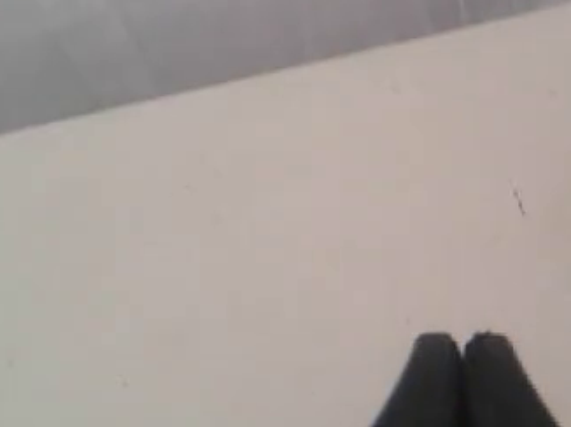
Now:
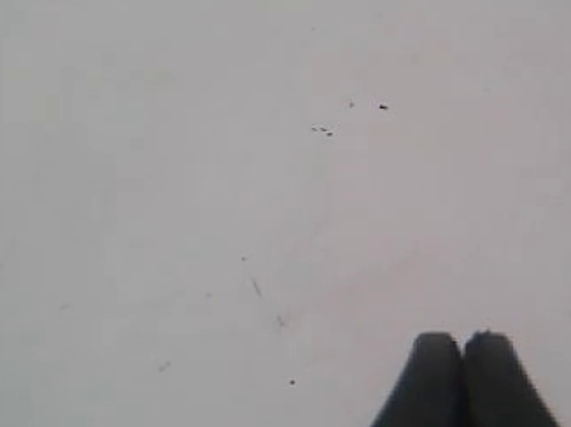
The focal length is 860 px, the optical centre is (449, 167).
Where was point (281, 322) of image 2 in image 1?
out of view
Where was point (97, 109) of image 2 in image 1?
out of view
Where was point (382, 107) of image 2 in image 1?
out of view
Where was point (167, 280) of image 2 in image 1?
out of view
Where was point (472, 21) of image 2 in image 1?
hidden
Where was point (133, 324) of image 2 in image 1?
out of view
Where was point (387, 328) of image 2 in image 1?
out of view
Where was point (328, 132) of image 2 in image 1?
out of view
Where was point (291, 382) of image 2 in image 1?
out of view
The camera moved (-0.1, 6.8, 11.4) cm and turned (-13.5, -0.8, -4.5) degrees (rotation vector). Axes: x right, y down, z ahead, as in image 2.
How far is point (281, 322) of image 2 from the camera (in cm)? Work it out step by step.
Same point in image 1: out of view, so can't triangulate
Depth ≈ 26.7 cm
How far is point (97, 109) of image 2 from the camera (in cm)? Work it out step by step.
Same point in image 1: out of view, so can't triangulate
Depth ≈ 34.3 cm
